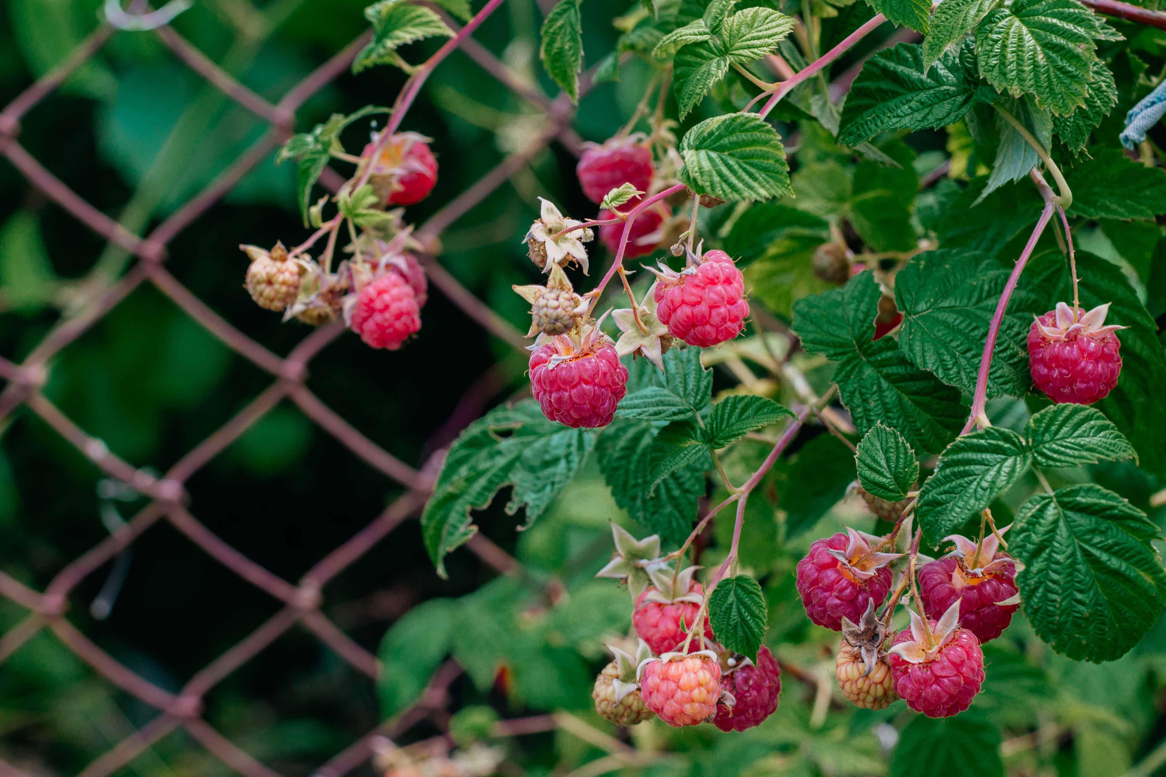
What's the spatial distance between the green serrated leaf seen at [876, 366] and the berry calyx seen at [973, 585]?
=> About 2.5 inches.
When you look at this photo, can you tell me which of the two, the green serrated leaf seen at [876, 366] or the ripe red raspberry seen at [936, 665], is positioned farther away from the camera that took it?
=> The green serrated leaf.
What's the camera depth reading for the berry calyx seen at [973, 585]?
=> About 11.7 inches.
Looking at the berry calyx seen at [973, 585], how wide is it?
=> About 0.9 inches.
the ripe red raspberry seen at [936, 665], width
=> About 0.8 inches.
